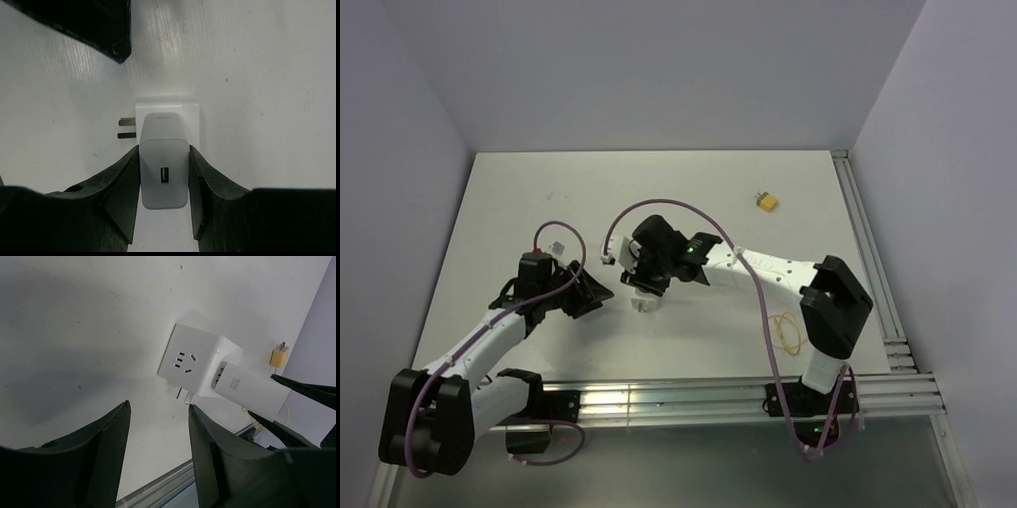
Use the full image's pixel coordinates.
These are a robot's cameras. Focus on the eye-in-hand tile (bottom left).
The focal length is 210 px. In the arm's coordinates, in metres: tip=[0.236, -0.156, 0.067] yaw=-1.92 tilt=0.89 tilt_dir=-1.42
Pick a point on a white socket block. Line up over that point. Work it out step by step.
White socket block: at (186, 364)
Where the gripper would land: (112, 381)
Offset right in the picture ~ 0.061 m
Offset up in the picture ~ 0.008 m
Picture right, in the arm's axes = (cos(yaw), sin(yaw)) = (cos(-1.92), sin(-1.92)) = (-0.342, -0.940)
Picture up, in the arm's axes = (-sin(yaw), cos(yaw)) = (0.940, -0.342)
Move = offset right * picture right + offset up * picture up = 0.061 * (-0.342, -0.940) + 0.008 * (0.940, -0.342) = (-0.013, -0.060) m
New position = tip + move = (0.236, -0.156) + (-0.013, -0.060) = (0.223, -0.216) m
Distance to move = sqrt((-0.013)**2 + (-0.060)**2) = 0.061 m
Already lined up (within 0.02 m)? 0.061 >= 0.02, so no
